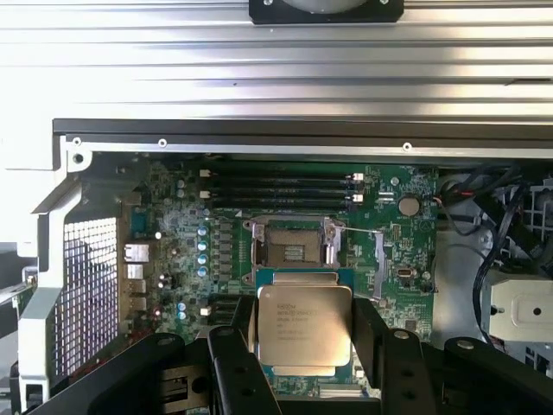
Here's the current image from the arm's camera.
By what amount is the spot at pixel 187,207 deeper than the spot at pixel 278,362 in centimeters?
About 21.2 cm further away.
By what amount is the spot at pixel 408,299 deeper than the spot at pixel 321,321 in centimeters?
About 21.1 cm further away.
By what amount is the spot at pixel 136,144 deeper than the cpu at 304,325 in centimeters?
About 6.0 cm further away.
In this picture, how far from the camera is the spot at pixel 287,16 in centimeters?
The spot at pixel 287,16 sits about 35.3 cm away.
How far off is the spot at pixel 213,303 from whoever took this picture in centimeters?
Looks like 34.4 cm.
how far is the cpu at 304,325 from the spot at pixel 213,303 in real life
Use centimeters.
Estimated: 22.7 cm.
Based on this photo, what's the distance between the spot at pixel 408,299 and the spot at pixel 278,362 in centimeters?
About 25.1 cm apart.
